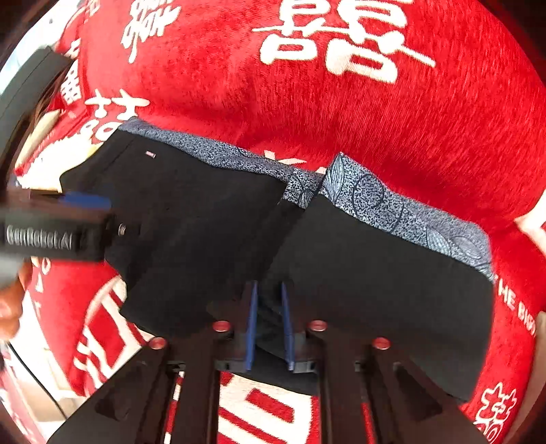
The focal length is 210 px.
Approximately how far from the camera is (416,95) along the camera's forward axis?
0.427 ft

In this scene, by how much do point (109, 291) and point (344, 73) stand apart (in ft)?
1.181

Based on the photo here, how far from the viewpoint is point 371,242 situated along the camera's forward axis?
161mm

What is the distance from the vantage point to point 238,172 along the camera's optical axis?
0.239m

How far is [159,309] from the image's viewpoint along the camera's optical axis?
0.159 meters

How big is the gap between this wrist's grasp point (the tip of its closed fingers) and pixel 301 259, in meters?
0.034

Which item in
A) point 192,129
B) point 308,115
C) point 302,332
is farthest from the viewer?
point 192,129

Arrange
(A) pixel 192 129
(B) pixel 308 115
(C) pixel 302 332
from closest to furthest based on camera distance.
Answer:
1. (C) pixel 302 332
2. (B) pixel 308 115
3. (A) pixel 192 129

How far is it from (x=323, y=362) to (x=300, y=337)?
0.051 feet

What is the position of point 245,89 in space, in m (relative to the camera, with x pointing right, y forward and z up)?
(-0.029, 0.229, 0.188)

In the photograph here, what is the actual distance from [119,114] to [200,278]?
0.474 m

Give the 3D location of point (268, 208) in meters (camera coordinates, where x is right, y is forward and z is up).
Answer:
(0.001, 0.210, 0.023)

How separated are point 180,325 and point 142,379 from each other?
0.115 m

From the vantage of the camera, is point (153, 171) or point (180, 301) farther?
point (153, 171)

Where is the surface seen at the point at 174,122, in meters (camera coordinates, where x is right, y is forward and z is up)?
(-0.172, 0.323, 0.202)

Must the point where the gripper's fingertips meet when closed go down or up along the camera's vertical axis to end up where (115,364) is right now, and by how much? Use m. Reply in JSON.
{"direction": "down", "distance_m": 0.115}

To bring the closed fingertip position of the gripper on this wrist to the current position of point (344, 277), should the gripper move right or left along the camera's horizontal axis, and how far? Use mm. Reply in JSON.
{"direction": "right", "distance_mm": 56}

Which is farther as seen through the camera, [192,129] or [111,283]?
[192,129]

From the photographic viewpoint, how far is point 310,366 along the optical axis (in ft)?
0.211

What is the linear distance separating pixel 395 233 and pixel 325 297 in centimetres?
9.3

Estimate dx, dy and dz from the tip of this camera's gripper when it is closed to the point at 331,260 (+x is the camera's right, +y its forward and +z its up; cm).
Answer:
(4.7, 2.1, 1.5)

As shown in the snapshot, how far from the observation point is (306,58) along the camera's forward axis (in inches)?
6.28

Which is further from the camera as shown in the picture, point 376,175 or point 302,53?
point 376,175

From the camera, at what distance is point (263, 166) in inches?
9.34

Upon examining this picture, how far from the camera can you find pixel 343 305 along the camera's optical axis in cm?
13.6

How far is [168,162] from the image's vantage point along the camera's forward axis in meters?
0.257
